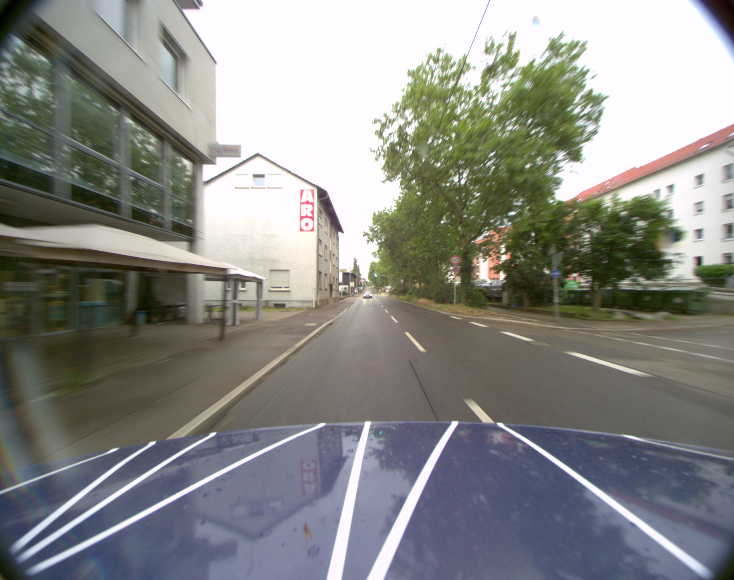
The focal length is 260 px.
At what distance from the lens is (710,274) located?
2007 cm

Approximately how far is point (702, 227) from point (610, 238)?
24602 millimetres

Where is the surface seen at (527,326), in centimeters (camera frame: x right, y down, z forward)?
(725, 151, 1172)

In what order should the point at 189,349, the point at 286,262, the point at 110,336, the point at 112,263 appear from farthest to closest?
the point at 286,262 → the point at 110,336 → the point at 189,349 → the point at 112,263

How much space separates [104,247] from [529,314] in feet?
69.5

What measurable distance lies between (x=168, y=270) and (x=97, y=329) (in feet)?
21.7

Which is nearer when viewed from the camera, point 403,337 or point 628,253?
point 403,337

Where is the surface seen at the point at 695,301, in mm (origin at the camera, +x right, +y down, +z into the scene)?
(16724, 440, 13183)

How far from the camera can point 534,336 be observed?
29.1 feet

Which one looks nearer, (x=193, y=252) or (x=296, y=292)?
(x=193, y=252)

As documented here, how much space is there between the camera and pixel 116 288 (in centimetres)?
979

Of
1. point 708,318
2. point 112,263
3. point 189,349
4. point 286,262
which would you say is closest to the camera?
point 112,263

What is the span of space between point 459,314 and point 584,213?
27.1ft

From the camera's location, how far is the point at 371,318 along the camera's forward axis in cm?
1523

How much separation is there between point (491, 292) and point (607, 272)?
1386 cm

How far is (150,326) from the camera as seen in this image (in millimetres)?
10445

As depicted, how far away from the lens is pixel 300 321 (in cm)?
1389

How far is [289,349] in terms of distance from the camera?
7208mm

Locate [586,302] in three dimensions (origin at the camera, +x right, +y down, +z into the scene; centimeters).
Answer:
(1673, 78, 1982)

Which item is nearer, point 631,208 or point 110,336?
point 110,336

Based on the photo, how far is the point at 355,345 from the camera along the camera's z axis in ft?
26.2

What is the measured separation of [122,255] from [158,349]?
10.5 ft

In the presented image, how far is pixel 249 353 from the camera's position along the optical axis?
664cm
